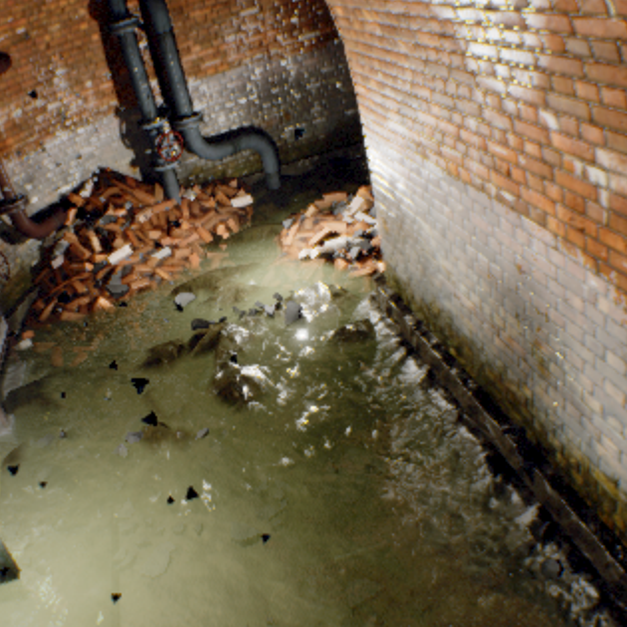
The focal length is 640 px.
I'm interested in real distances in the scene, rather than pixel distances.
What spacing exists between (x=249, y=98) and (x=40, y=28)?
3324 millimetres

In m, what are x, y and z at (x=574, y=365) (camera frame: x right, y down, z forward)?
(1.38, 0.28, 3.67)

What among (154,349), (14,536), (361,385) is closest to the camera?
(14,536)

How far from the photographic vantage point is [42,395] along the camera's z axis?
6.40 meters

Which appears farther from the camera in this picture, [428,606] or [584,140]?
[428,606]

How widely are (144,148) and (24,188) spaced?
6.83 feet

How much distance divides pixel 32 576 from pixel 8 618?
0.38 m

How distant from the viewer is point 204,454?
17.8 feet

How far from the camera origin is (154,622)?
4474 millimetres

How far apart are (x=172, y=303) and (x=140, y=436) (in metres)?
2.59

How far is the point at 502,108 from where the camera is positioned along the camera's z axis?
3448mm

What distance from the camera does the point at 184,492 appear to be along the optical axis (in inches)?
209

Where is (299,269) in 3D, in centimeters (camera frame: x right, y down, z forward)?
(-22, -54, 793)

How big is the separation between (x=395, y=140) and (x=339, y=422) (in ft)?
7.90

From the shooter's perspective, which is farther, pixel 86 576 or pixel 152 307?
pixel 152 307

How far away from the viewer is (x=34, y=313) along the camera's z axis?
25.6ft

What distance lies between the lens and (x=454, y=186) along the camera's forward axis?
4390 mm

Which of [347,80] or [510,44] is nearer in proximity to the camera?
[510,44]

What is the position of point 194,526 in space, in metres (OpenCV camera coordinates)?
(-1.02, 1.78, 5.19)

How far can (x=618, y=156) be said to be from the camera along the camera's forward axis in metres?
2.75

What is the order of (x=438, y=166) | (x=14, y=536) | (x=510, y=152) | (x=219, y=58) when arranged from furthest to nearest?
(x=219, y=58), (x=14, y=536), (x=438, y=166), (x=510, y=152)

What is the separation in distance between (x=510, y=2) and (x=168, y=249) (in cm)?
633

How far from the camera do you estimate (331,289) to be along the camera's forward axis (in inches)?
275
